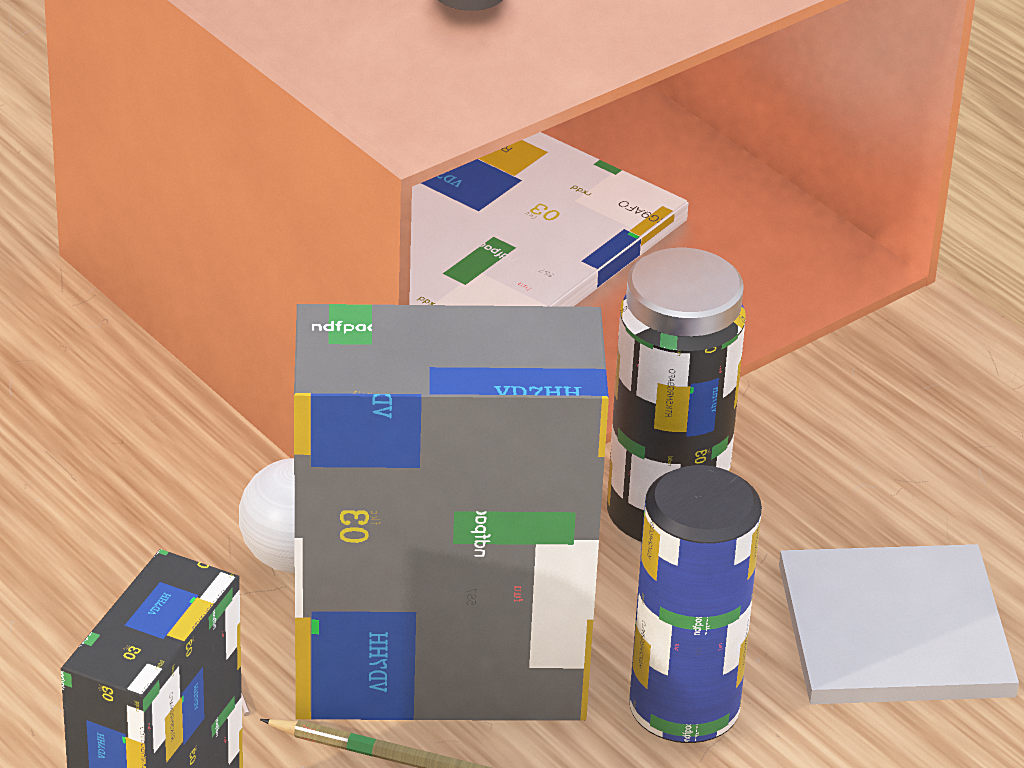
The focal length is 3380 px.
nearest to cam (the can @ column 694, row 603|the spot at column 716, row 69):
the can @ column 694, row 603
farther item, the jar @ column 673, row 374 vs the spot at column 173, row 708:
the jar @ column 673, row 374
the tile @ column 896, row 624 camera range:
1.7 m
